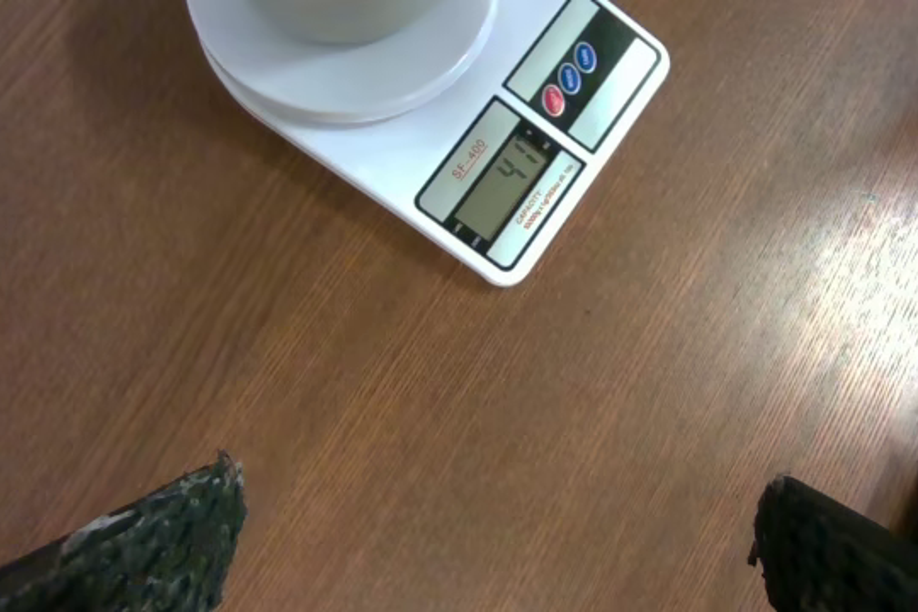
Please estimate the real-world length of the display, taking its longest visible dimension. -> ~0.050 m
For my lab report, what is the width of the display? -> ~0.021 m
